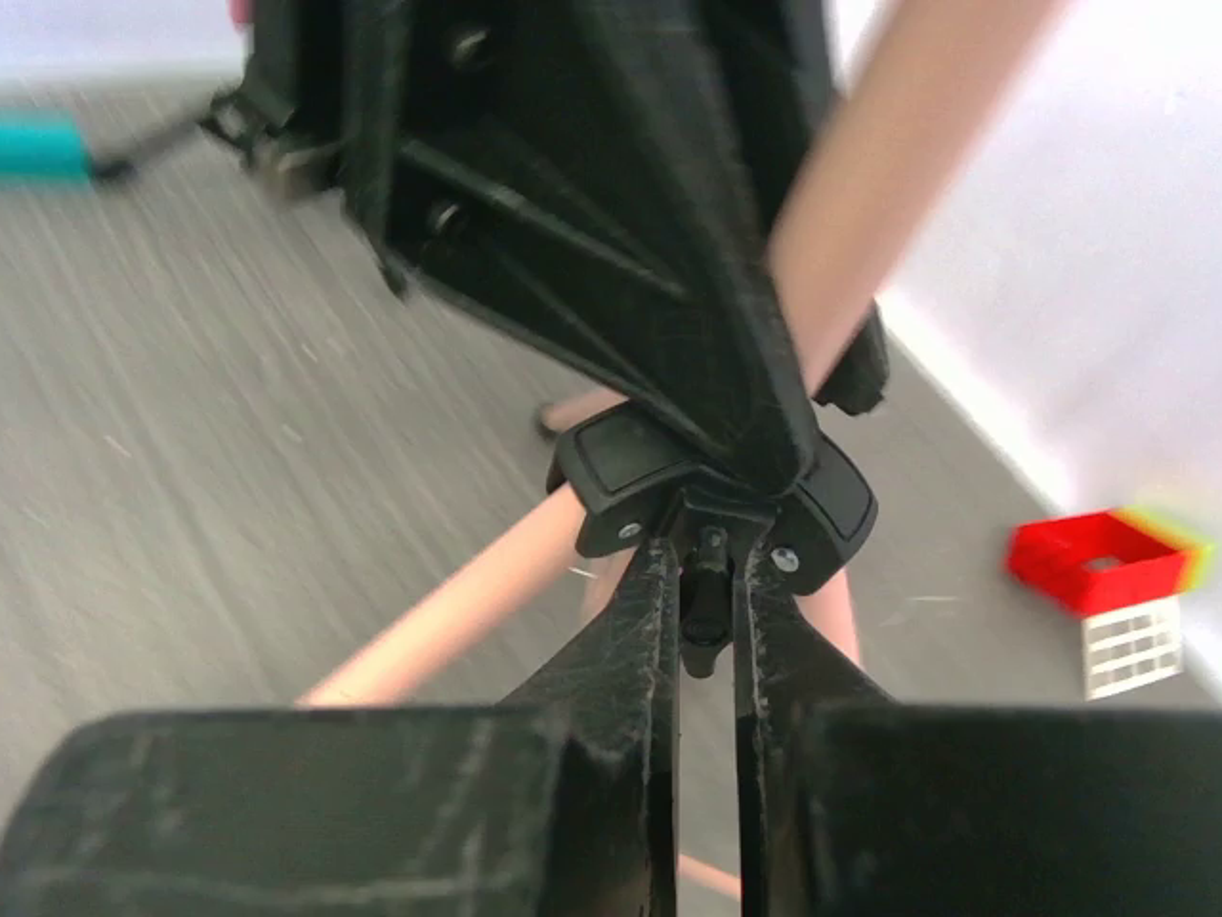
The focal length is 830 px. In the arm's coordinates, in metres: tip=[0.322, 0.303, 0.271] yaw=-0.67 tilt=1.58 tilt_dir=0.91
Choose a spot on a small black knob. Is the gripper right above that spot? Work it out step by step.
Small black knob: at (705, 597)
Going straight down, the gripper lands at: (710, 568)
Offset right in the picture ≈ -0.008 m
Offset up in the picture ≈ -0.020 m
Picture right, in the arm's axes = (cos(yaw), sin(yaw)) = (cos(-0.67), sin(-0.67)) = (0.784, -0.621)
Picture up, in the arm's axes = (-sin(yaw), cos(yaw)) = (0.621, 0.784)
Move = offset right × picture right + offset up × picture up = -0.008 × (0.784, -0.621) + (-0.020) × (0.621, 0.784) = (-0.019, -0.011) m
New position = tip + move = (0.322, 0.303) + (-0.019, -0.011) = (0.303, 0.292) m
Length of the move = √((-0.019)² + (-0.011)²) = 0.022 m
Lined up (within 0.02 m)? 0.022 ≥ 0.02, so no
